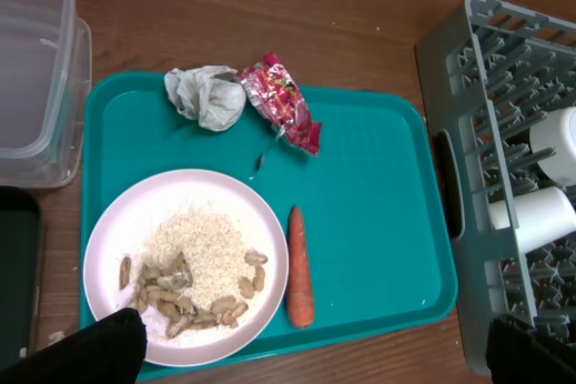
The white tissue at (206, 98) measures 7.7 centimetres across.
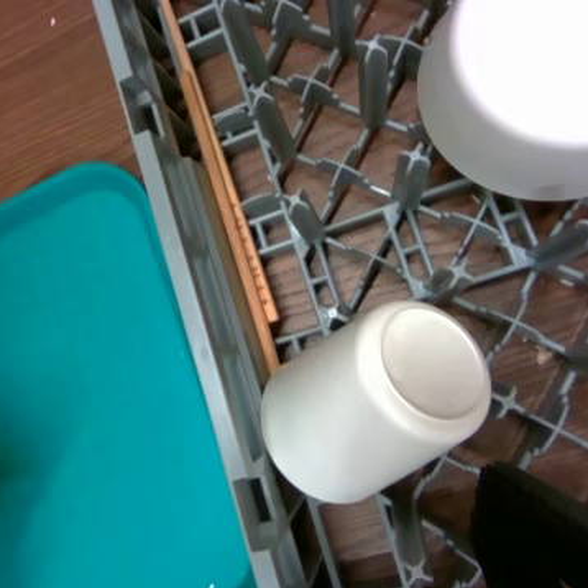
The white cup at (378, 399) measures 5.8 centimetres across.
